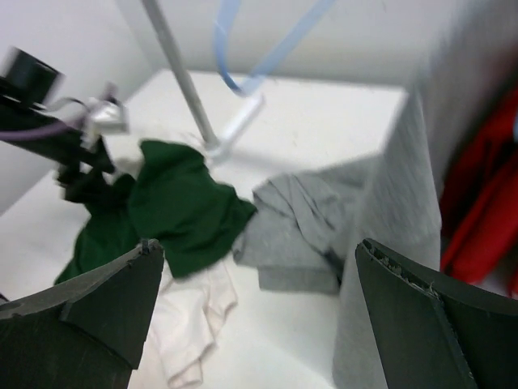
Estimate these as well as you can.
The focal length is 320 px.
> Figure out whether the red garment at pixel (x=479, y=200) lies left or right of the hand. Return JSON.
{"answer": "right"}
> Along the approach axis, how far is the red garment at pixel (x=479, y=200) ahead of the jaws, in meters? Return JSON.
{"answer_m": 0.063}
